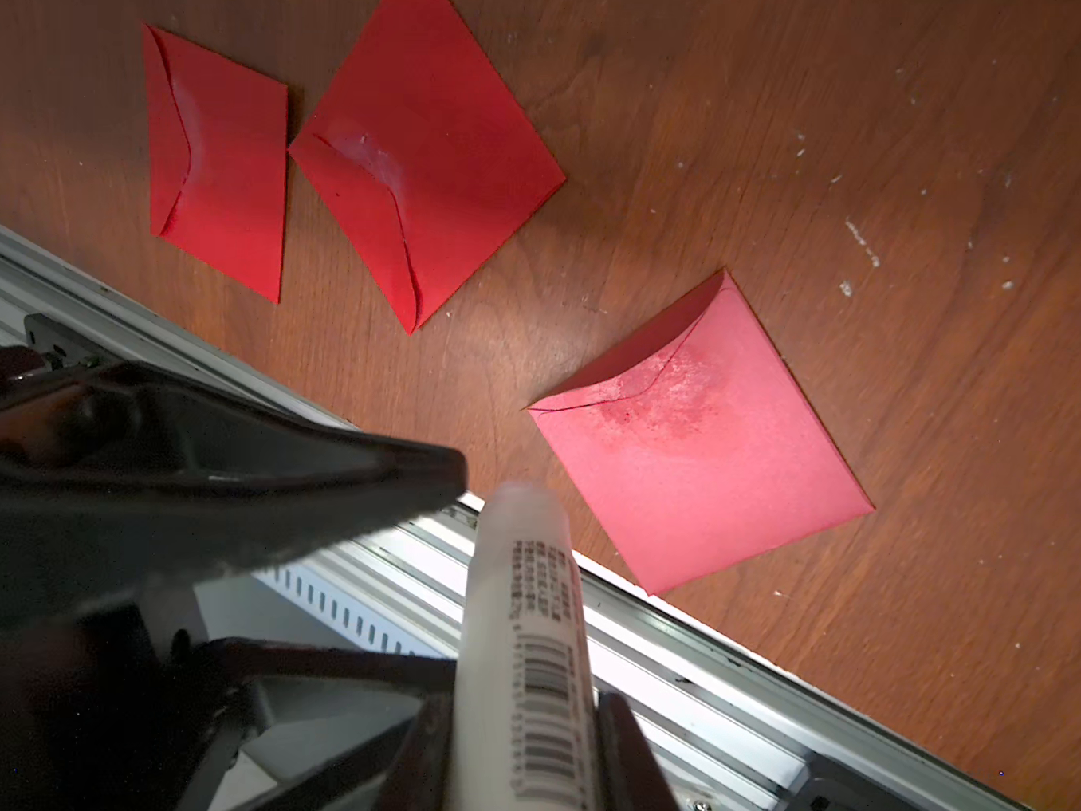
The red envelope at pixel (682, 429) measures 10.5 centimetres across.
